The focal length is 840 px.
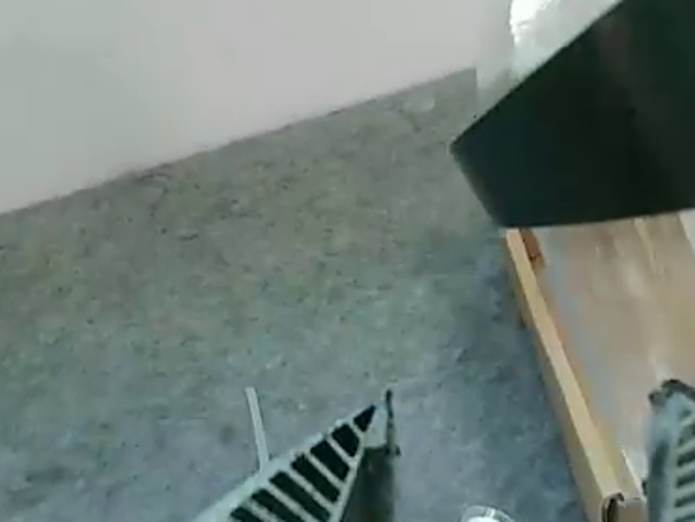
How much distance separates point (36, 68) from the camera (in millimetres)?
440

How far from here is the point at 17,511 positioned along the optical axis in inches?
12.29

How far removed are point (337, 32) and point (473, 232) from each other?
156 mm

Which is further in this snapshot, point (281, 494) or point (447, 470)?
point (447, 470)

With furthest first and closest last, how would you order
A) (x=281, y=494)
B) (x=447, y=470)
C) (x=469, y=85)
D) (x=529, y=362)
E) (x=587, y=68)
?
(x=469, y=85)
(x=529, y=362)
(x=447, y=470)
(x=281, y=494)
(x=587, y=68)

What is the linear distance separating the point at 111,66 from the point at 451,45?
18.3 cm

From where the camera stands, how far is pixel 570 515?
0.850ft

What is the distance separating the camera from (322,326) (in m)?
0.347

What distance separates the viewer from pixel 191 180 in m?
0.448

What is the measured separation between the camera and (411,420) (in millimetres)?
301

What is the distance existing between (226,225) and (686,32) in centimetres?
35.5

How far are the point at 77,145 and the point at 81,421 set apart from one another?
7.14 inches

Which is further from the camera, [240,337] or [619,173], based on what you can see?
[240,337]

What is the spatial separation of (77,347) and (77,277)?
48 millimetres

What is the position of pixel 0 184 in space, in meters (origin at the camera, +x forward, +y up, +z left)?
(0.468, 0.040, 0.183)

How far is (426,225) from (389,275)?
0.034 meters

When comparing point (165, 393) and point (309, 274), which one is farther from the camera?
point (309, 274)

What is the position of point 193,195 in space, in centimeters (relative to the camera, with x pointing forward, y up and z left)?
(43.7, 3.3, 7.8)

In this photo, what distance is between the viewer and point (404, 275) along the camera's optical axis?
1.177ft

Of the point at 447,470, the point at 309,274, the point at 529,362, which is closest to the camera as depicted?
the point at 447,470

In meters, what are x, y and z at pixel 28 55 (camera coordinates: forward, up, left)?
(0.435, 0.101, 0.156)

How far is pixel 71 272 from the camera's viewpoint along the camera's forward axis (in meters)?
0.411

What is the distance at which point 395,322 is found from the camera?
33.9 cm
